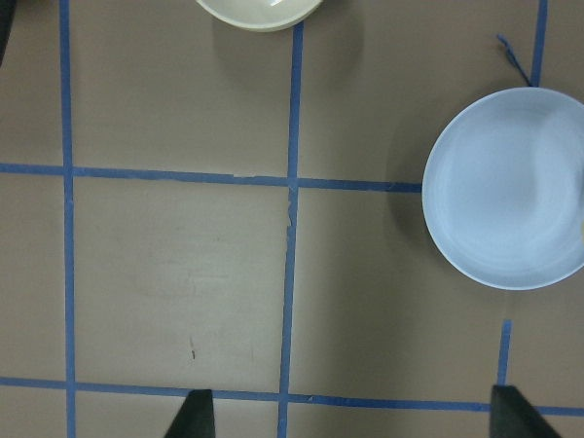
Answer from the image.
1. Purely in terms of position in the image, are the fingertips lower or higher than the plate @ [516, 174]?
lower
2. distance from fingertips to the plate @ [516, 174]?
16 inches
